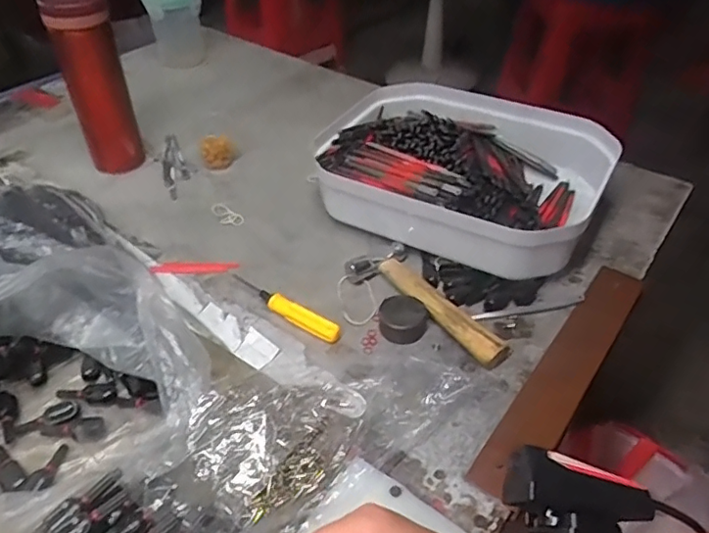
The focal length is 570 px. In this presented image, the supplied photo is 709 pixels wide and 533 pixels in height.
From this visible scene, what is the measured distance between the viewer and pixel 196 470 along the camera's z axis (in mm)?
347

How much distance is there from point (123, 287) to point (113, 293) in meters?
0.01

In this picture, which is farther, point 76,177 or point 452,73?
point 452,73

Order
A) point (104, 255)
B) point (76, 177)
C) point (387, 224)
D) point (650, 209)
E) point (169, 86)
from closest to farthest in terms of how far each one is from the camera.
point (104, 255)
point (387, 224)
point (650, 209)
point (76, 177)
point (169, 86)

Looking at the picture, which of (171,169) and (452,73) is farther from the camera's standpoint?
(452,73)

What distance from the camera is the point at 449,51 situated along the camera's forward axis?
2450 millimetres

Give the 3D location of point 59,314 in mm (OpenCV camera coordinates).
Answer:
(-226, 36, 435)

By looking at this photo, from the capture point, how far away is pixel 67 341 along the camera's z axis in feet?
1.43

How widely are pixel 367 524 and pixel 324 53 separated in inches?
96.91

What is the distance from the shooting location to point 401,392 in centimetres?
42.6

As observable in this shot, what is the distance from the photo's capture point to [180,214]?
0.60 m

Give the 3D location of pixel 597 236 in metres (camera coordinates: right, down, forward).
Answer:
(0.240, -0.029, 0.560)

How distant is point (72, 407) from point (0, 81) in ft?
7.62

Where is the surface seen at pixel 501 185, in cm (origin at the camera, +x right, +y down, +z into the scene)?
(14.7, -8.1, 56.7)

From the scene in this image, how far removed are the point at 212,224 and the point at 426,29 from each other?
2.20 meters

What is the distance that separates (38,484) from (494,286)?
372 mm

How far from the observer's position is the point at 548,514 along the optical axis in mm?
283

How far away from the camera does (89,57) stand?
57.8cm

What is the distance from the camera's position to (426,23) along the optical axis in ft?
7.98

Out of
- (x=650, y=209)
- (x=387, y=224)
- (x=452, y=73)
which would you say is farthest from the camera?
(x=452, y=73)

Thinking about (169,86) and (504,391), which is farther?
(169,86)

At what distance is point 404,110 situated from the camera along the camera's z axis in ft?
2.21

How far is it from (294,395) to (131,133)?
0.41 meters
